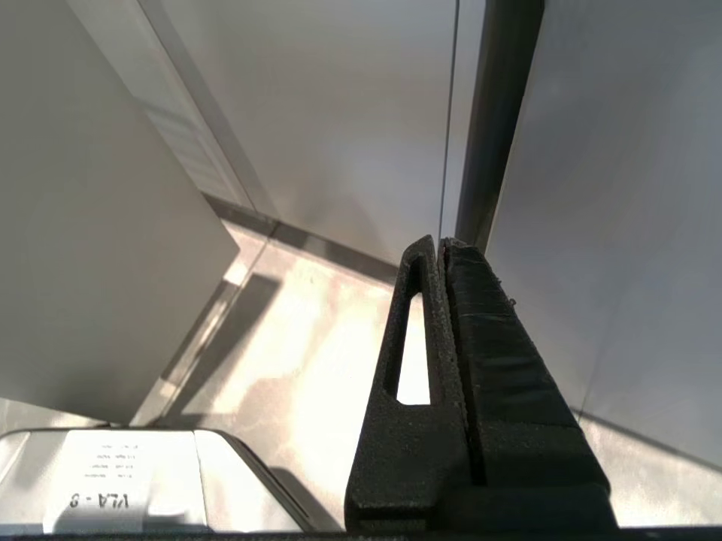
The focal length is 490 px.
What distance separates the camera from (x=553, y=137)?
0.880 feet

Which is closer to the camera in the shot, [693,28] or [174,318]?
[693,28]

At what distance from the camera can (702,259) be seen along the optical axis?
294 millimetres

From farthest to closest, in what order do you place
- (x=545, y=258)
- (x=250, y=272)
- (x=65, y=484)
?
1. (x=250, y=272)
2. (x=65, y=484)
3. (x=545, y=258)

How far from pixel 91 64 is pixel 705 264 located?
51.5cm

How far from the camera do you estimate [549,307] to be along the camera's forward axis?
1.477 feet

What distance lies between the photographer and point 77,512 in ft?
1.65

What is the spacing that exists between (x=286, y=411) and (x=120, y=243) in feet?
1.20

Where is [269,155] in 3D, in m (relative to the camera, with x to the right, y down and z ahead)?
(-0.113, -0.145, 0.625)

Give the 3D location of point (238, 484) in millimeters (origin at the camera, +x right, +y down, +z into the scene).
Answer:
(-121, 215, 497)

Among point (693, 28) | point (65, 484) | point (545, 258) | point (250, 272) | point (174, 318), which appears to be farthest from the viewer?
point (250, 272)

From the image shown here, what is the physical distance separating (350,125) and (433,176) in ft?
0.32

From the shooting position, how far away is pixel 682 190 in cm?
25.5

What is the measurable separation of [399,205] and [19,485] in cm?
49.4

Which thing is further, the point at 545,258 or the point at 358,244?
the point at 358,244

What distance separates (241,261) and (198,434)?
42.1 cm

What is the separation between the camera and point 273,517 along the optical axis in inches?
18.97

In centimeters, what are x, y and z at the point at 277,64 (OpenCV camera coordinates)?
(-7.5, -19.1, 45.7)

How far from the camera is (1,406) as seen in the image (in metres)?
0.84

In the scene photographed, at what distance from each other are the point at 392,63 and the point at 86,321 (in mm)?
423

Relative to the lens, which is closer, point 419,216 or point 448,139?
point 448,139

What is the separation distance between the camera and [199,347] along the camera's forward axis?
83.4cm

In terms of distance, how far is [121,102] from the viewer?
0.49 m
